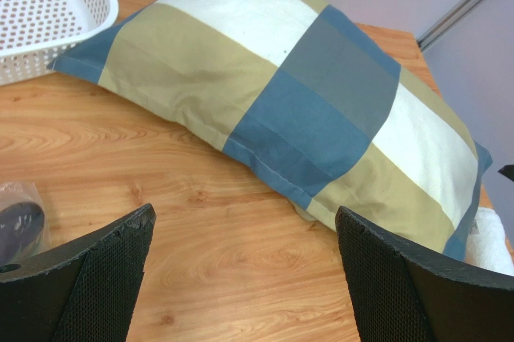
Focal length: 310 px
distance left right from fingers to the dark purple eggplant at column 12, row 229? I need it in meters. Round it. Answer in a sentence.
The lateral move that lines the hand up with the dark purple eggplant at column 12, row 229 is 0.25 m to the left.
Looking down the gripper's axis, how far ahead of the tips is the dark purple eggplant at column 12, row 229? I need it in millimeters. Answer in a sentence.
To be level with the dark purple eggplant at column 12, row 229, the gripper must still advance 79 mm.
